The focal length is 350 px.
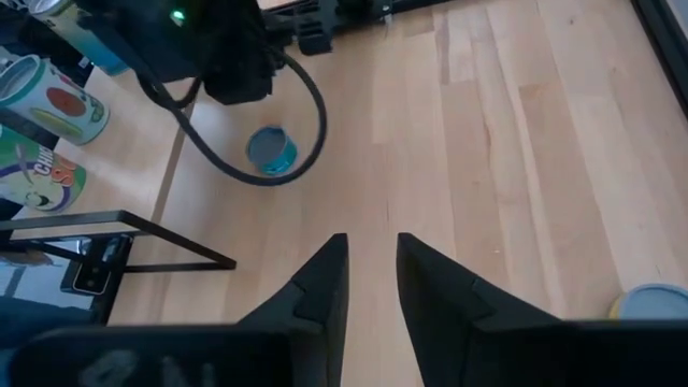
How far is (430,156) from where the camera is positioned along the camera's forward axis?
0.435 m

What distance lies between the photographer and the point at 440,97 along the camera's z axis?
46.9 centimetres

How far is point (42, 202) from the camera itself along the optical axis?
360 millimetres

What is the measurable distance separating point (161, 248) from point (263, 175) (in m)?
0.186

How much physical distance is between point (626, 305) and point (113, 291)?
1.984 ft

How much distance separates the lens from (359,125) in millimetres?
491

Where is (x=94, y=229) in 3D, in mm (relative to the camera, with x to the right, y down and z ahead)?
(-237, 36, 327)

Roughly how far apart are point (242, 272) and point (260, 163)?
147 millimetres

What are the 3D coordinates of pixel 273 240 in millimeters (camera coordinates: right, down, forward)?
(-91, 64, 454)

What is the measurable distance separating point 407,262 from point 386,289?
300 millimetres

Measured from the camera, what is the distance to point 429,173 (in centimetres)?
42.5

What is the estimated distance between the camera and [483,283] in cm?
7.1

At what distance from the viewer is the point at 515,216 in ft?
1.218

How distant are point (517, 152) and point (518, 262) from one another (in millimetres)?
131

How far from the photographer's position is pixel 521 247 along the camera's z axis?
14.01 inches

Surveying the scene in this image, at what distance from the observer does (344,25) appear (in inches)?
22.64

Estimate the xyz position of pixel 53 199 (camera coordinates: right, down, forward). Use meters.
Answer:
(-0.308, 0.009, 0.365)

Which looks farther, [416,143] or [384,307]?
[416,143]

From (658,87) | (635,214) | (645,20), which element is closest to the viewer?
(635,214)

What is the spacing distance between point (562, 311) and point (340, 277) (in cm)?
33.4

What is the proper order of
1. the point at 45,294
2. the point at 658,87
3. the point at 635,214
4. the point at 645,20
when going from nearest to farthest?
the point at 635,214, the point at 658,87, the point at 645,20, the point at 45,294

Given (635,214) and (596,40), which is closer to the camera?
(635,214)

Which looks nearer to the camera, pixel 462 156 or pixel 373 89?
pixel 462 156
